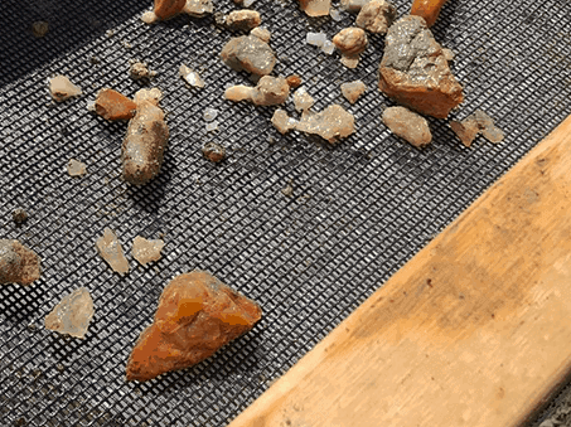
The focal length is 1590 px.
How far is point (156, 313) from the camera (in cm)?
45.1
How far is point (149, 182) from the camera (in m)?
0.479
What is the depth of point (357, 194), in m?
0.482
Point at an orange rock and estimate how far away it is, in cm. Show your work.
Pixel: (189, 324)
Endpoints: (125, 373), (240, 292)
Apparent size = √((240 − 125)² + (373 − 292)²) = 141 px
Real size ≈ 3.9 cm
Depth = focal length × real size / apparent size = 1590 × 3.9 / 141 = 44.0 cm
